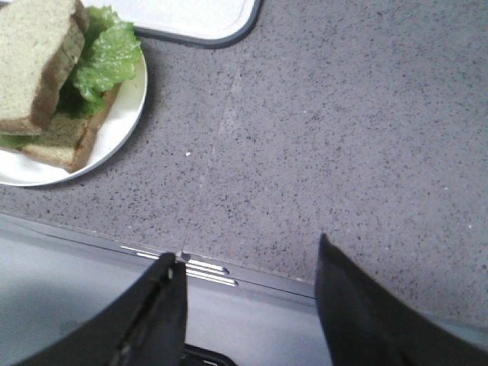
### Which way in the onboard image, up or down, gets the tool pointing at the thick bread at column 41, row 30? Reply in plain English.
Up, in its own frame.

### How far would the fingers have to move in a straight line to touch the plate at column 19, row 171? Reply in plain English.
About 29.1 cm straight-line.

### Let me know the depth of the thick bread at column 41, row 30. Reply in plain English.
Depth: 30.7 cm.

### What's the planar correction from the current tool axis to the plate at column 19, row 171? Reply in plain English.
It's 19.7 cm to the left and 4.2 cm down.

